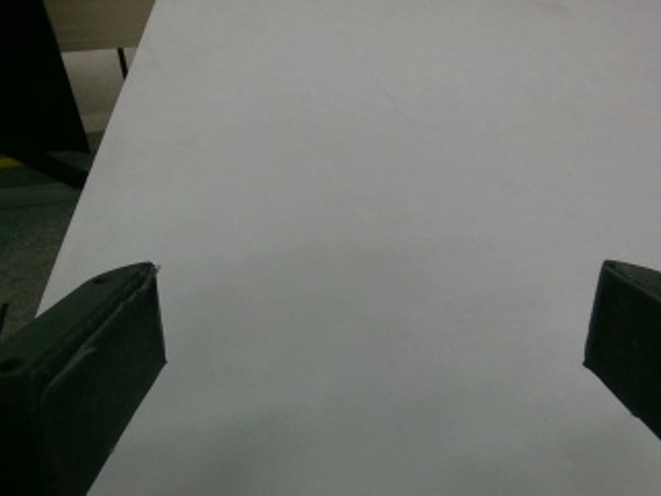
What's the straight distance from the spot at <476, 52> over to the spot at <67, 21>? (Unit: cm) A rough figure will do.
Approximately 82 centimetres.
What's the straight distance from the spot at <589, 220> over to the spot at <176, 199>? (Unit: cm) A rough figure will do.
Approximately 17 centimetres.
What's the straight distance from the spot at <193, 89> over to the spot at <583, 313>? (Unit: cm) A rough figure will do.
Approximately 22 centimetres.
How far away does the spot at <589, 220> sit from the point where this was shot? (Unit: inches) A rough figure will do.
Somewhere near 7 inches.
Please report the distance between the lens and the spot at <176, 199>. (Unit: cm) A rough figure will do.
It's about 19 centimetres away.
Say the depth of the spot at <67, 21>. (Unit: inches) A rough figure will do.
Maybe 32 inches.
